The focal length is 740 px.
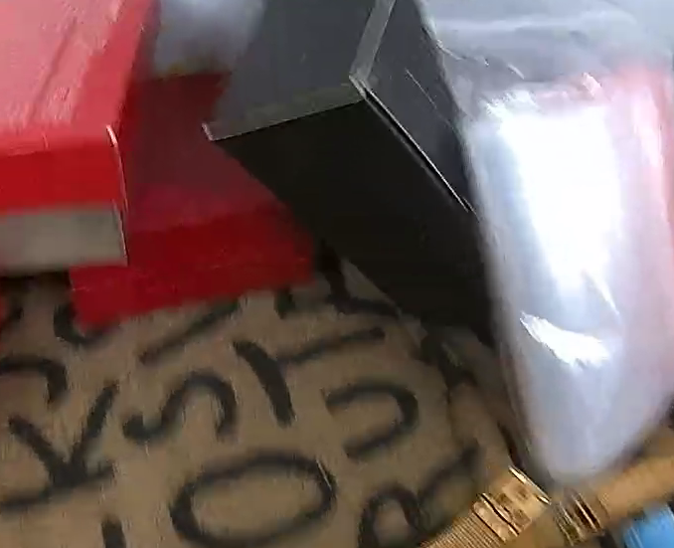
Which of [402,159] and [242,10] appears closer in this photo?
[402,159]

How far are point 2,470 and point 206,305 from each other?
0.073 meters

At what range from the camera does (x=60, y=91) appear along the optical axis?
0.513 ft

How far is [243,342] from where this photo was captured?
20.1cm

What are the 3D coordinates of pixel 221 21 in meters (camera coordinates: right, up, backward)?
(-0.037, 0.084, -0.230)

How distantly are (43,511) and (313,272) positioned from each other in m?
0.101

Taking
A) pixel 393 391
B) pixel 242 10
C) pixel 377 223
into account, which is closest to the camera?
pixel 377 223

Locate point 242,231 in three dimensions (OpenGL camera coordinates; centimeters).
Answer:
(-2.5, 1.2, -19.3)

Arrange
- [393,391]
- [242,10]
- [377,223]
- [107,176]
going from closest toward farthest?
[107,176], [377,223], [393,391], [242,10]

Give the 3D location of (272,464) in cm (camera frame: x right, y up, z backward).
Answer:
(-1.6, -4.7, -17.7)

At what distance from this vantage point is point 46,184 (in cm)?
14.7

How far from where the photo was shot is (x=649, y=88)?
0.184 meters

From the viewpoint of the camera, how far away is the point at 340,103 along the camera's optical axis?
0.141m

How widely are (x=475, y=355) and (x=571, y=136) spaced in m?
0.075

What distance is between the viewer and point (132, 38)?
17.8cm

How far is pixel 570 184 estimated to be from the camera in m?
0.167

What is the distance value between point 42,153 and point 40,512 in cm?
8.3

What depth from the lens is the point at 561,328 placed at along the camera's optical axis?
171 millimetres

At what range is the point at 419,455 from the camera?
18.6cm

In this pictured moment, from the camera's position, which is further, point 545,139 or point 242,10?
point 242,10

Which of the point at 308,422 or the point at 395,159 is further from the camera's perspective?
the point at 308,422

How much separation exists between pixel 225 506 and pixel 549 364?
0.279 ft

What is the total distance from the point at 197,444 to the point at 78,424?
0.103 ft
